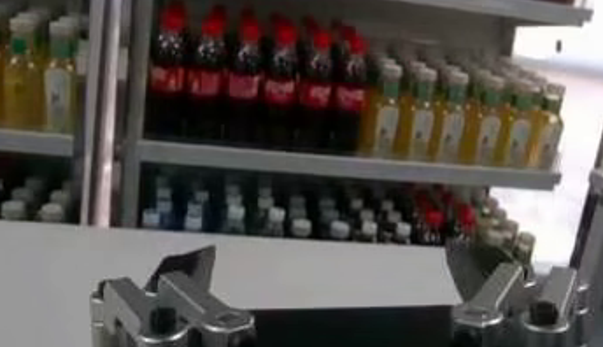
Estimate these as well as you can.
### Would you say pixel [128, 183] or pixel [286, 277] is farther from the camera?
pixel [128, 183]

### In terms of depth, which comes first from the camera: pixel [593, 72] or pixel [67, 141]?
pixel [67, 141]

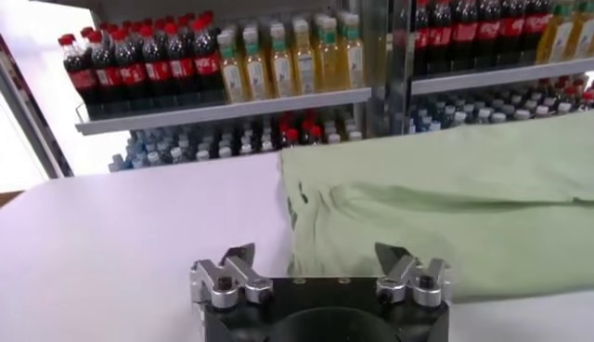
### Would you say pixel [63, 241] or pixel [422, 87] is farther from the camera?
pixel [422, 87]

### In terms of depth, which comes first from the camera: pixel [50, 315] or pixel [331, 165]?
pixel [50, 315]

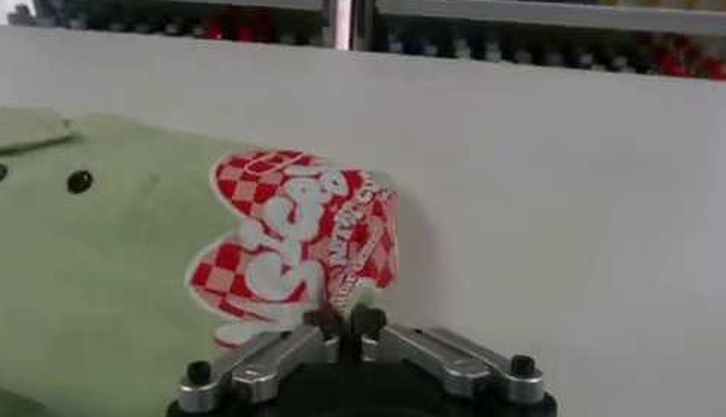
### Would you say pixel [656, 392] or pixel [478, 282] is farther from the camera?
pixel [478, 282]

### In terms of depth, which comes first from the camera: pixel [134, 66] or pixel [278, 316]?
pixel [278, 316]

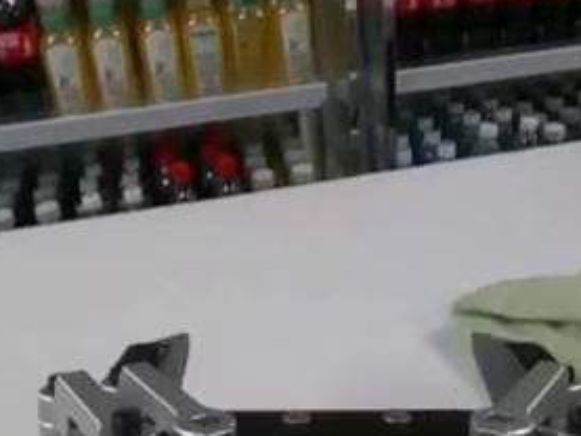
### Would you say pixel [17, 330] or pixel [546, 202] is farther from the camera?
pixel [546, 202]

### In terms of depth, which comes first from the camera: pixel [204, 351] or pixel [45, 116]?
pixel [204, 351]

